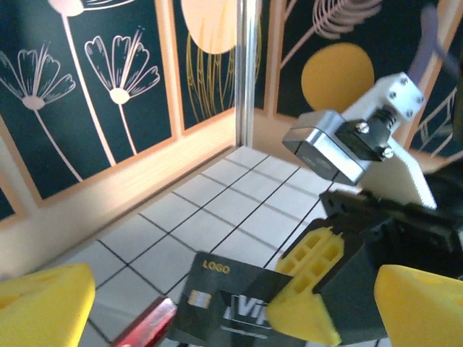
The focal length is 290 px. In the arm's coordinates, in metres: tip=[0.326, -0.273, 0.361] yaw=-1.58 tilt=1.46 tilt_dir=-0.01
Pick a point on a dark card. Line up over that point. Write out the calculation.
Dark card: pixel (216, 302)
Going straight down, the gripper lands: below the picture
Offset right in the picture ~ -0.011 m
Offset up in the picture ~ 0.036 m
Picture right, in the arm's axes = (cos(yaw), sin(yaw)) = (cos(-1.58), sin(-1.58)) = (-0.009, -1.000)
Picture up, in the arm's axes = (-sin(yaw), cos(yaw)) = (1.000, -0.009)
Move = offset right * picture right + offset up * picture up = -0.011 * (-0.009, -1.000) + 0.036 * (1.000, -0.009) = (0.036, 0.011) m
Target = tip + move = (0.326, -0.273) + (0.036, 0.011) = (0.362, -0.262) m
Length of the move = sqrt(0.036**2 + 0.011**2) = 0.038 m
Lined up before moving (within 0.02 m)? 0.038 >= 0.02, so no
